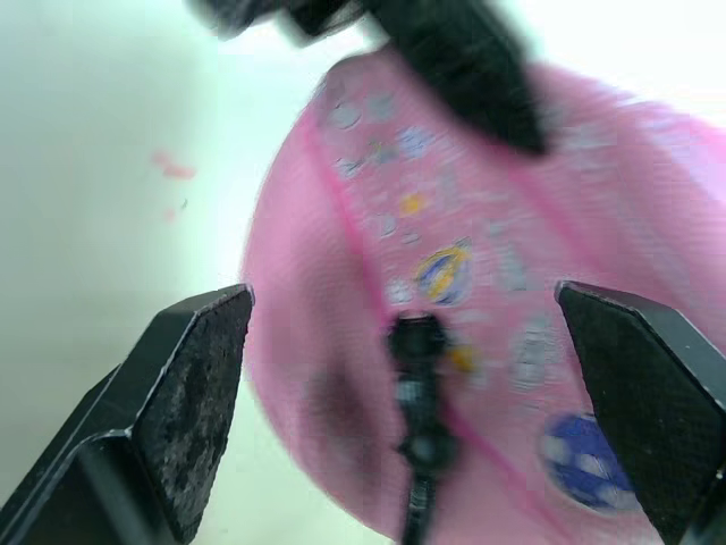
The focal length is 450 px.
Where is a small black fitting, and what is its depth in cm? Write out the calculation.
Pixel: (419, 380)
Edges: (417, 316), (431, 509)
Apparent span = √((431 − 417)² + (509 − 316)²) = 194 px
Actual span ≈ 4.8 cm
Depth = focal length × actual span / apparent span = 450 × 4.8 / 194 = 11.1 cm
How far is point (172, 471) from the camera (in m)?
0.063
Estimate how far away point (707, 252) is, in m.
0.096
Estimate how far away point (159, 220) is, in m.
0.218
